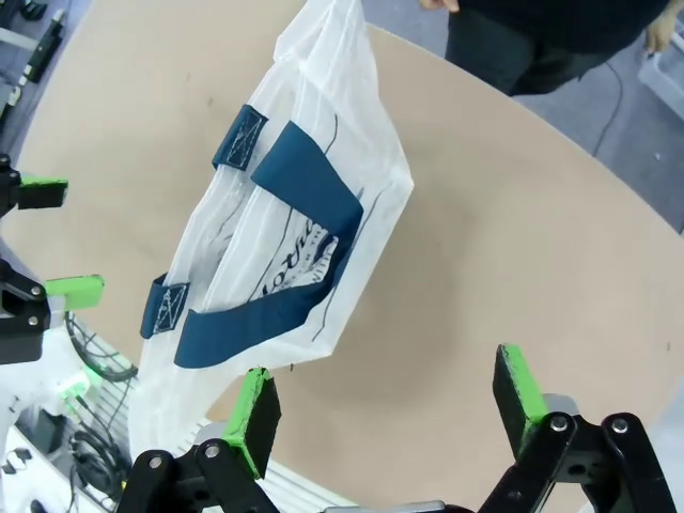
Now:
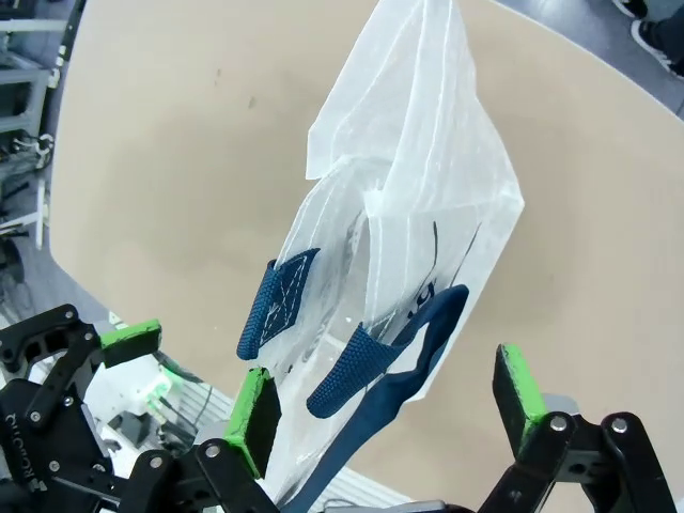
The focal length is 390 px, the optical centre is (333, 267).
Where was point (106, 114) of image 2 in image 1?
[81, 103]
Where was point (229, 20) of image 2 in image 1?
[205, 37]
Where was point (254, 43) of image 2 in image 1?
[223, 56]
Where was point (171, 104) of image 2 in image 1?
[143, 98]
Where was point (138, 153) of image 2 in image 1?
[105, 137]
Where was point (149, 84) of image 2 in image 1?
[127, 81]
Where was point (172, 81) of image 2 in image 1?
[148, 80]
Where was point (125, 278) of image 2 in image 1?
[69, 252]
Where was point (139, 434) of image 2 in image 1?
[51, 442]
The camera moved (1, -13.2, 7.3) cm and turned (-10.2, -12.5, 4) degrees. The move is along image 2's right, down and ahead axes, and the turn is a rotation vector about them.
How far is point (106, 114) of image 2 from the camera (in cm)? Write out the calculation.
In image 1: (81, 103)
Lens distortion: too large to triangulate
Depth by eye ≈ 53.6 cm
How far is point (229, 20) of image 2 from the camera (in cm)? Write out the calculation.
In image 1: (205, 37)
Lens distortion: too large to triangulate
Depth by eye ≈ 40.5 cm
